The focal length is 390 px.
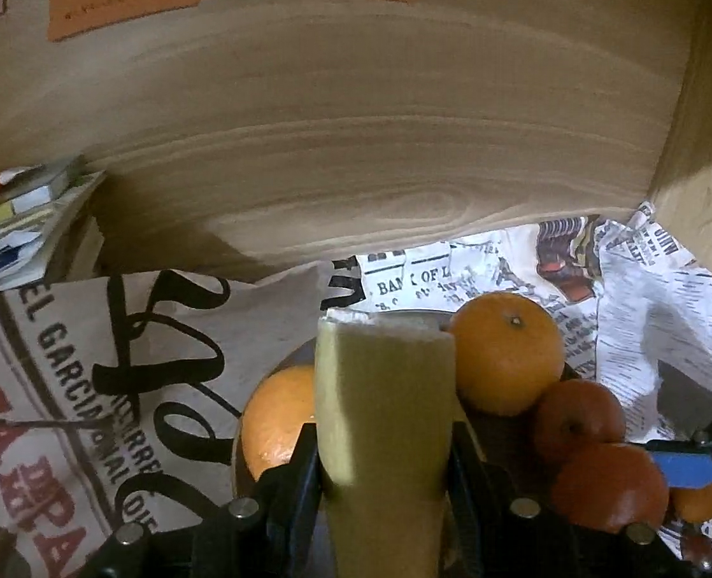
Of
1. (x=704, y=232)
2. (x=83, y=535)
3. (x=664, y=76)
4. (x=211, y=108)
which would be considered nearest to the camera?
(x=83, y=535)

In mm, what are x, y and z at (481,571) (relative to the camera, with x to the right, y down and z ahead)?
(24, 54, 58)

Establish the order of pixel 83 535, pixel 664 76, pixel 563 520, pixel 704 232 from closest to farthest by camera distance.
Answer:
pixel 563 520 → pixel 83 535 → pixel 664 76 → pixel 704 232

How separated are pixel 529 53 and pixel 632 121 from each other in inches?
6.00

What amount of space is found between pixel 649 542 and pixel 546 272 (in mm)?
301

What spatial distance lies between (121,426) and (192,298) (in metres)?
0.073

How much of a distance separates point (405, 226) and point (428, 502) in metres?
0.225

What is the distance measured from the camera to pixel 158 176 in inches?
8.07

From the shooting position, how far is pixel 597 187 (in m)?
0.325

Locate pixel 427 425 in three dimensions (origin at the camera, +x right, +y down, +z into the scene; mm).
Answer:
(17, 33, 90)

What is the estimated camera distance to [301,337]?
0.246 metres

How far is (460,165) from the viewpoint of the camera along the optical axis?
0.271 metres

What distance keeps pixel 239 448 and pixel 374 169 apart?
188 millimetres

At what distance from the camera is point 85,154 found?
0.582 ft

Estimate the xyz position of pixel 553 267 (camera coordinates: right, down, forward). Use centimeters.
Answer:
(18.0, -2.4, 32.7)

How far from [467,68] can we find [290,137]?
0.124 m

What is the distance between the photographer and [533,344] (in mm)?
170

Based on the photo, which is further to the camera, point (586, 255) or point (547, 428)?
point (586, 255)

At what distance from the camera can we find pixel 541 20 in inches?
8.19

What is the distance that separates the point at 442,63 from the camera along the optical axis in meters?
0.218

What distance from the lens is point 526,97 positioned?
24.7 cm

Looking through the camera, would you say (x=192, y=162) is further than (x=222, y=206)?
No
